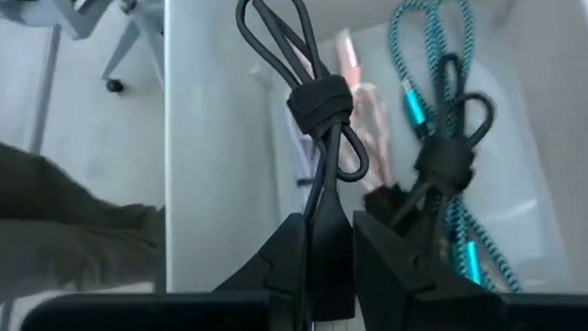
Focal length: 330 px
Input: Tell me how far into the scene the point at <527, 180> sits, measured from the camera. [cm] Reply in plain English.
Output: Around 13.5 centimeters.
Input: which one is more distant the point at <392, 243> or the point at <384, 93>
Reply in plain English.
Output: The point at <384, 93> is the more distant one.
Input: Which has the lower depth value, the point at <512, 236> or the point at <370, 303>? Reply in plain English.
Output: It looks like the point at <370, 303> is nearer.
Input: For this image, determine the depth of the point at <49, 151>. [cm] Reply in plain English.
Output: Looks like 160.0 centimeters.
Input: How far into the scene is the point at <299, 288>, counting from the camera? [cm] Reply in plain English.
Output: It's about 6.1 centimeters away.
